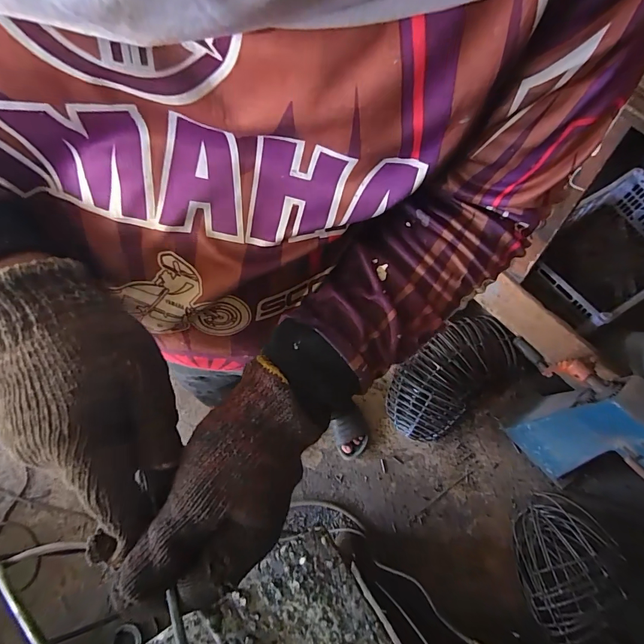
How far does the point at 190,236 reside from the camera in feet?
0.771

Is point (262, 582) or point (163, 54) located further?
point (262, 582)

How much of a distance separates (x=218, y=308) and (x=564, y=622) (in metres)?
1.072

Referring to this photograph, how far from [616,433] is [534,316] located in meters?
0.361

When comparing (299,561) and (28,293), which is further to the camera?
(299,561)

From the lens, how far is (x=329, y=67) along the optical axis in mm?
153

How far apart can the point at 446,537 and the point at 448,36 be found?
1115 millimetres

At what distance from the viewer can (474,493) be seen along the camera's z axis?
103.3 centimetres

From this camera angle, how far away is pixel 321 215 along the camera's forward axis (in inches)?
9.24

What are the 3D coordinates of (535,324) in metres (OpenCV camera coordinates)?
(0.592, 0.007, 1.029)

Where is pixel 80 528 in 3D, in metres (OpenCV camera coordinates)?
(-0.687, 0.591, 1.092)

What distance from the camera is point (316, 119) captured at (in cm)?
17.0

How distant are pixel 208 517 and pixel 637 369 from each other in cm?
101.3

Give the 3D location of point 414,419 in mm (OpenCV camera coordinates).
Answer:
(261, 272, 1042)

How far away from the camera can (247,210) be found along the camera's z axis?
9.16 inches

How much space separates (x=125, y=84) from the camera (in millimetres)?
162

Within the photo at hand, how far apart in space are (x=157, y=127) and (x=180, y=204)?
0.133ft

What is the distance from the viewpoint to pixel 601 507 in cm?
107.6

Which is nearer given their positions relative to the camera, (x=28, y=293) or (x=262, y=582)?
(x=28, y=293)

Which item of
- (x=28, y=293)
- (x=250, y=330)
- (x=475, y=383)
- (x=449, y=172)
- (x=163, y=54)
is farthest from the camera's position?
(x=475, y=383)

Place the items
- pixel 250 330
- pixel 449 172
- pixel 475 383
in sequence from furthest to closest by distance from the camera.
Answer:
pixel 475 383 → pixel 250 330 → pixel 449 172

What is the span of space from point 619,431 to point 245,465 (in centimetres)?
86.4

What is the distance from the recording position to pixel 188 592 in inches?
7.88
